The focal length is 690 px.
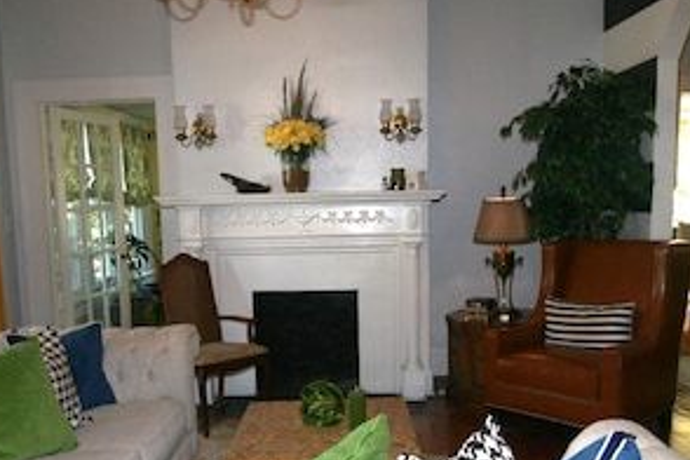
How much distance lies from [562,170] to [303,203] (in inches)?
61.2

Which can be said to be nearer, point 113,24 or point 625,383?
point 625,383

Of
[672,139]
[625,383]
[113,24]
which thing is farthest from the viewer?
[113,24]

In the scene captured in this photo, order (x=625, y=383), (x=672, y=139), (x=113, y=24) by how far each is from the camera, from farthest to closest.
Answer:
1. (x=113, y=24)
2. (x=672, y=139)
3. (x=625, y=383)

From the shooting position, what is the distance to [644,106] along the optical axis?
3.93 m

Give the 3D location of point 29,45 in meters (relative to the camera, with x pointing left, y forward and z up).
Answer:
(2.12, 4.79, 1.22)

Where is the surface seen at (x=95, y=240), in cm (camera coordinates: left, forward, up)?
(188, 521, -10)

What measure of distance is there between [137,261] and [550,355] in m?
3.99

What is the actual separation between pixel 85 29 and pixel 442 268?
290 cm

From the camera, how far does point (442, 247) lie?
483cm

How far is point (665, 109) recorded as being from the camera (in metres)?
3.95

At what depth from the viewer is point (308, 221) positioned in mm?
4383

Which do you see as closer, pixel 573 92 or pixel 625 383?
pixel 625 383

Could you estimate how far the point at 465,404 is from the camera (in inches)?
162

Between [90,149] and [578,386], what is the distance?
3.84 m

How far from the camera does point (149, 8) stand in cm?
474

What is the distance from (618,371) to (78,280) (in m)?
3.68

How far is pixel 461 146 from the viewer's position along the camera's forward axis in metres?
4.83

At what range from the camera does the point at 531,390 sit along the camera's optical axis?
3494 mm

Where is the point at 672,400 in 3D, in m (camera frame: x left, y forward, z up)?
(-1.72, 3.59, -0.90)

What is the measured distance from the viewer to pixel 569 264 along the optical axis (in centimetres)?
403

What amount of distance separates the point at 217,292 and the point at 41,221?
1.38 meters
